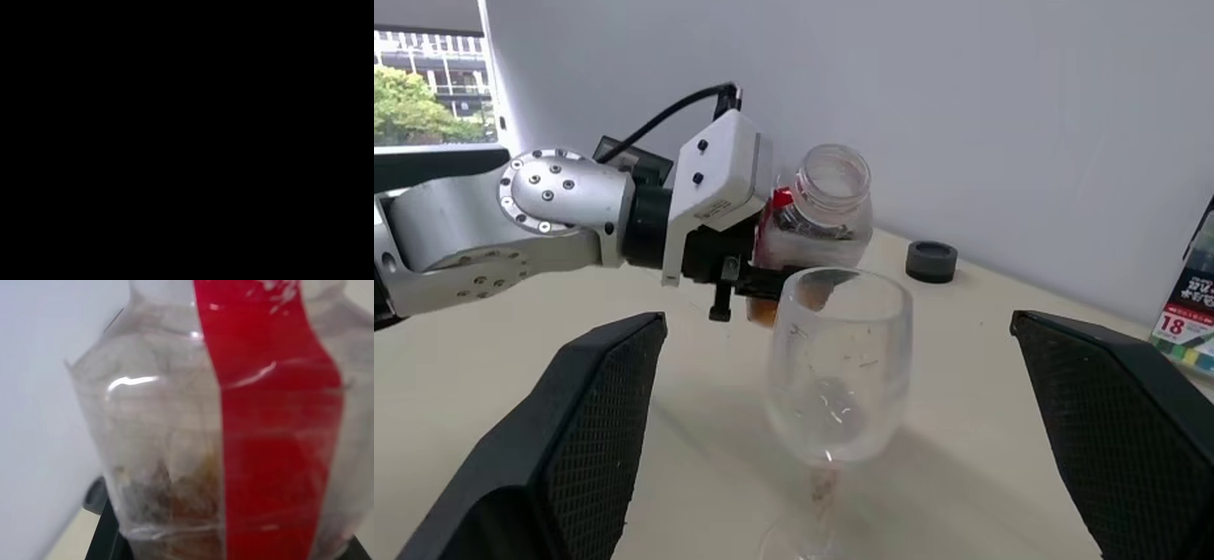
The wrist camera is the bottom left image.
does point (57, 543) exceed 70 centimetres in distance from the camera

no

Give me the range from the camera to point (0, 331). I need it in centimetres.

39.4 centimetres

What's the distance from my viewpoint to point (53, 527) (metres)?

0.484 metres

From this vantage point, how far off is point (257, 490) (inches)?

4.0 inches

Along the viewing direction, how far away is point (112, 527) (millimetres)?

68 millimetres

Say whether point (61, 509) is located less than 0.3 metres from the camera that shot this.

no

